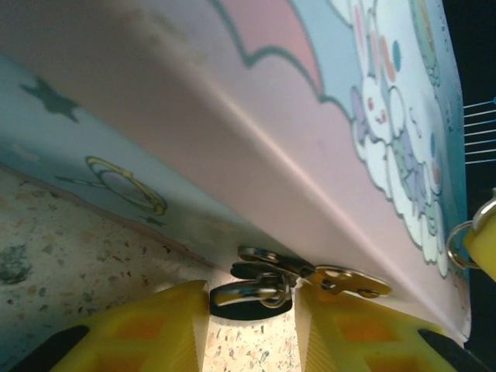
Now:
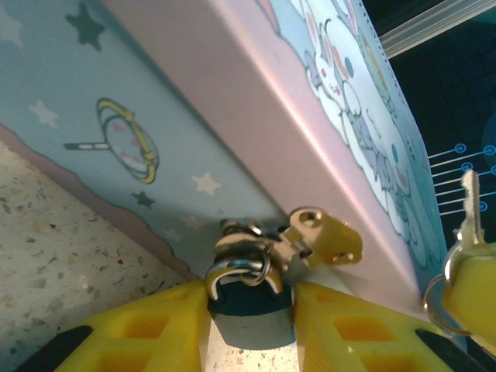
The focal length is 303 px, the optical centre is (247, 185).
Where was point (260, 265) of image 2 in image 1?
moved
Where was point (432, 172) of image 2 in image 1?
[465, 122]
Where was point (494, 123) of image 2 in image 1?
out of view
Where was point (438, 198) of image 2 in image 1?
[465, 147]
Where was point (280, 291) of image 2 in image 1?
moved
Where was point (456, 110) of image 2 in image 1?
out of view
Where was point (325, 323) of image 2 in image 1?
on the gripper
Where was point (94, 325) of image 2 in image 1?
on the gripper
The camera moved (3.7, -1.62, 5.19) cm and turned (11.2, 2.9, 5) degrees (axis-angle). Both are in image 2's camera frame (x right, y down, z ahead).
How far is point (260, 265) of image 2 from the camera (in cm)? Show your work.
Same point in image 1: it moved, so can't triangulate
Depth by eye: about 7.4 cm
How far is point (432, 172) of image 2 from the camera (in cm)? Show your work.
Same point in image 1: (465, 122)
Lens distortion: small
Corrected for the turn = (465, 122) rotated by (-11.2, -2.9, -5) degrees = (434, 166)
Disparity in y = 166 - 172 = -6 px, too small to triangulate
Depth by eye: about 58.3 cm
